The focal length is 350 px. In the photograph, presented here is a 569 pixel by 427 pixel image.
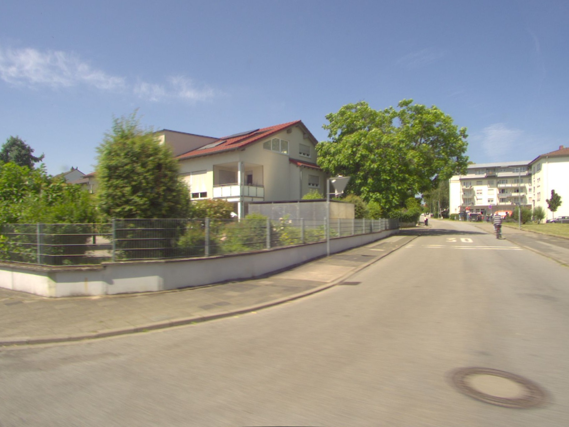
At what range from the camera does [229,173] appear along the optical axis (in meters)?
29.5

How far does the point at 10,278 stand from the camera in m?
7.64

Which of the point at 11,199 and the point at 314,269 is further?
the point at 314,269

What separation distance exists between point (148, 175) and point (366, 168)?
23.8m

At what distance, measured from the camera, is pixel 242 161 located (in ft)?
86.8

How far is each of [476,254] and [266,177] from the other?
17645 millimetres

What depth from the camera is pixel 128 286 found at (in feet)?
23.3

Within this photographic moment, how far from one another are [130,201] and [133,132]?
160cm

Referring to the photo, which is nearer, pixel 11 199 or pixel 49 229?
pixel 49 229

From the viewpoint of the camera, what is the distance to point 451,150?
29269mm

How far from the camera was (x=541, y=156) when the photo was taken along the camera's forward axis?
6865cm

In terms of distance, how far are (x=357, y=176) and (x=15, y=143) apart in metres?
45.3

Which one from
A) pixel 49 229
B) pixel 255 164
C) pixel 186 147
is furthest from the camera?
pixel 186 147

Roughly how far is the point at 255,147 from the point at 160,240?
20479 mm

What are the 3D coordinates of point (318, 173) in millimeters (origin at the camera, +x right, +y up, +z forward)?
(3175, 3612, 33150)

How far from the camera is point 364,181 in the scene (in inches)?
1189

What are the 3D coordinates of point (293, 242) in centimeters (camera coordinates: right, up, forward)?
(31, -99, 1221)

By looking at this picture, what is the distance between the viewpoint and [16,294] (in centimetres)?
708

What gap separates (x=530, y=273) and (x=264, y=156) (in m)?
21.4

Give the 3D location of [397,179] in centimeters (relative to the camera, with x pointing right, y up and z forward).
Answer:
(913, 266, 2854)

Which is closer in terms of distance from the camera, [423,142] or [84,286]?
[84,286]

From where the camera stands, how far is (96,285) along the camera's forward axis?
6916mm

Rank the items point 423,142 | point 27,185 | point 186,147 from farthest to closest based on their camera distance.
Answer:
point 186,147 → point 423,142 → point 27,185
